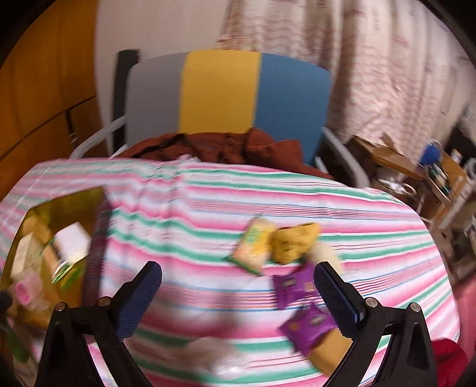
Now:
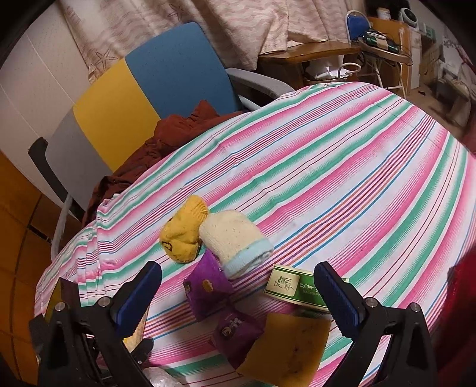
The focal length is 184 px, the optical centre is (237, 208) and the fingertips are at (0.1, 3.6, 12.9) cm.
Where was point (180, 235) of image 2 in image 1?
[302, 245]
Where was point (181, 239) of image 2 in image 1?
[299, 247]
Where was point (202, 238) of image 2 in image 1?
[312, 255]
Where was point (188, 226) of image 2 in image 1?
[308, 241]
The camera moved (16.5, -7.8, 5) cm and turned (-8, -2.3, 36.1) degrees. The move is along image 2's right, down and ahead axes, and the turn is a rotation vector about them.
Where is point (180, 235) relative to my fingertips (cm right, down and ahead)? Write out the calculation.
In image 1: (302, 245)
Lens distortion: small
With the camera's turn undone = (302, 245) rotated by (8, 2.3, -36.1) degrees = (311, 173)
Shift in x = 311 - 180 = 131 px
Pixels from centre = 311 - 237 = 74 px
Depth = (focal length * move right - pixels from centre * move ahead) / shift = (184 * 16.5 - 74 * 5) / 131 = (3036 - 370) / 131 = 2666 / 131 = 20.4 cm
Right of the camera ~ -6.5 cm
Down from the camera ~ 3.0 cm
From the fingertips = (right, down, depth) - fingertips = (-6.5, 3.0, 20.4) - (0.1, 3.6, 12.9) = (-6.6, -0.6, 7.5) cm
Is that point where the fingertips would close? no
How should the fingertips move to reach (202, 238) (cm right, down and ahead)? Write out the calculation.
In image 1: (312, 255)
Lens distortion: too large to triangulate
Estimated depth ~ 19.6 cm
Right of the camera = (x - centre x) * depth / focal length = (202 - 237) * 19.6 / 184 = -3.7 cm
Down from the camera = (y - centre y) * depth / focal length = (238 - 208) * 19.6 / 184 = 3.2 cm
From the fingertips = (right, down, depth) - fingertips = (-3.7, 3.2, 19.6) - (0.1, 3.6, 12.9) = (-3.8, -0.4, 6.7) cm
Is that point where the fingertips would close? no
